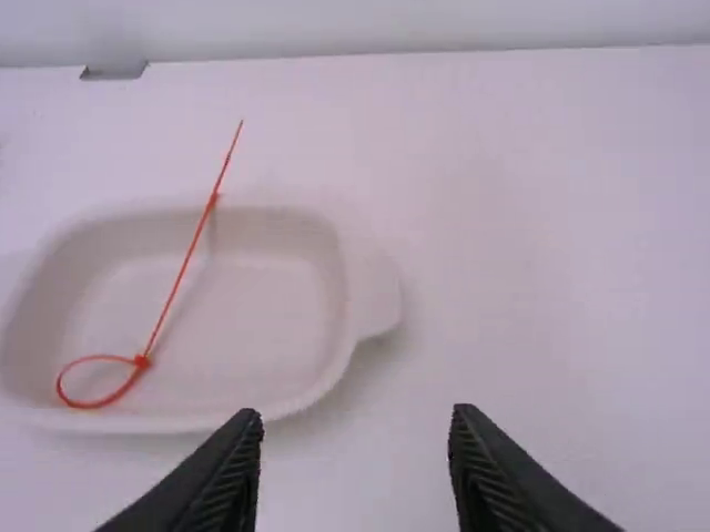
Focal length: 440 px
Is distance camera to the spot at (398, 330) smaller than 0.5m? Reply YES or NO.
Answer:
YES.
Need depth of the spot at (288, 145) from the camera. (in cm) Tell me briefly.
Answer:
The z-distance from the camera to the spot at (288, 145) is 37.3cm.
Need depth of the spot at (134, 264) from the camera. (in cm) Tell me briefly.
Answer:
The distance from the camera to the spot at (134, 264) is 29.0cm.
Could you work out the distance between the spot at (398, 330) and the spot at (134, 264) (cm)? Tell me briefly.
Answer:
The segment joining the spot at (398, 330) and the spot at (134, 264) has a length of 18.1cm.
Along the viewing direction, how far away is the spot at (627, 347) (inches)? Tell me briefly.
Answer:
From the viewpoint of this photo, the spot at (627, 347) is 10.0in away.
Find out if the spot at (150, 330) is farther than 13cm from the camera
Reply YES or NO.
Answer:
YES.
